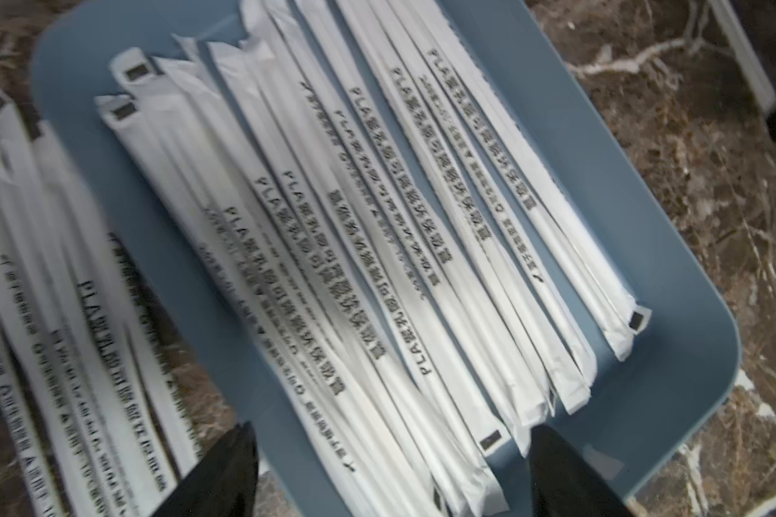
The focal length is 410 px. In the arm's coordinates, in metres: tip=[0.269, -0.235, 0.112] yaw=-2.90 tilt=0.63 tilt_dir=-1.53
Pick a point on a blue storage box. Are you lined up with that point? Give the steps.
Blue storage box: at (655, 395)
Going straight down, the gripper lands at: (355, 362)
Error right in the image ≈ 0.138 m
Error up in the image ≈ -0.017 m
Image right, in the arm's axes = (cos(yaw), sin(yaw)) = (cos(-2.90), sin(-2.90)) = (-0.971, -0.239)
Image up, in the arm's axes = (-sin(yaw), cos(yaw)) = (0.239, -0.971)
Move = error right × image right + error up × image up = 0.138 × (-0.971, -0.239) + (-0.017) × (0.239, -0.971) = (-0.138, -0.016) m
Target = tip + move = (0.269, -0.235) + (-0.138, -0.016) = (0.131, -0.251) m
Length of the move = √((-0.138)² + (-0.016)²) = 0.139 m
Lined up (within 0.02 m)? 0.139 ≥ 0.02, so no
